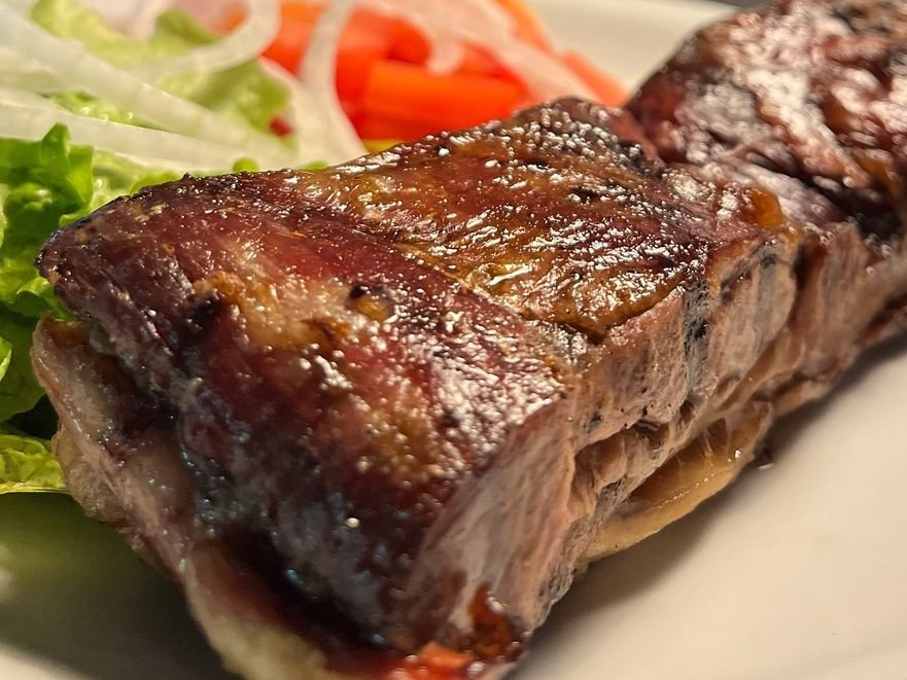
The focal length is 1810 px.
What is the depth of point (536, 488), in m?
0.20
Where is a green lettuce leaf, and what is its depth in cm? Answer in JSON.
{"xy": [165, 43], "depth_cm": 30.1}
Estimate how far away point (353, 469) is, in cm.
19.2
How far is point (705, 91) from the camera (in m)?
0.26
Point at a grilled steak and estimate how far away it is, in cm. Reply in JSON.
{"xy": [839, 169], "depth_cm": 24.6}
